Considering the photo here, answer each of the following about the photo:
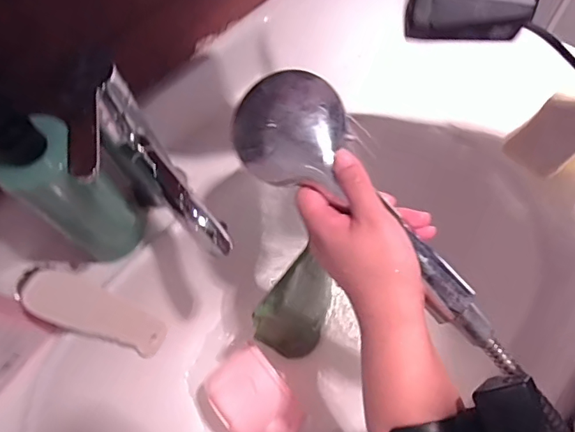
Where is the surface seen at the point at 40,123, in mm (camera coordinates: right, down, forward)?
(-182, -68, 367)

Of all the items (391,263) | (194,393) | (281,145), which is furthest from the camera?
(194,393)

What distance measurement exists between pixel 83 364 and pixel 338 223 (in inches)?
12.94

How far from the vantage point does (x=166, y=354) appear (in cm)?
54.0

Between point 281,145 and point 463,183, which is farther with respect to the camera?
point 463,183

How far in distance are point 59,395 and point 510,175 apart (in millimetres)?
501

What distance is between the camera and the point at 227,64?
53.2cm

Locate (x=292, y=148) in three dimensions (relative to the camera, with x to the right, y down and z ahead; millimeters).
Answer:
(4, -51, 364)

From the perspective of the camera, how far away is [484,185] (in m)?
0.501

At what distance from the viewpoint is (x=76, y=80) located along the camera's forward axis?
0.351 meters

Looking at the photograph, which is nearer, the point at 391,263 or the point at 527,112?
the point at 391,263

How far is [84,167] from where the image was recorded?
1.032 ft

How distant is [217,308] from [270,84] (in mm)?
316

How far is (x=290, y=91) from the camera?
0.333m

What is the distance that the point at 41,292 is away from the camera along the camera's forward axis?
401 mm

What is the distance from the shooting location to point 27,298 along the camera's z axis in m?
0.393

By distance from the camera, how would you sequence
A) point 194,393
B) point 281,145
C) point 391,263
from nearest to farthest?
point 391,263 < point 281,145 < point 194,393

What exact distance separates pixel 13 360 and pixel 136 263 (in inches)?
5.02

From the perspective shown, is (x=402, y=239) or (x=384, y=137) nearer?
(x=402, y=239)

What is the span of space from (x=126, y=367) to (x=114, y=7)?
35.1 cm

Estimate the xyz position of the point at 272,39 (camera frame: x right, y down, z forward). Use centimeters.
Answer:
(-1.6, -19.3, 52.6)

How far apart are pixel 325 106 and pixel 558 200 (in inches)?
11.60

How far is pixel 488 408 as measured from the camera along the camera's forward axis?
0.258 meters
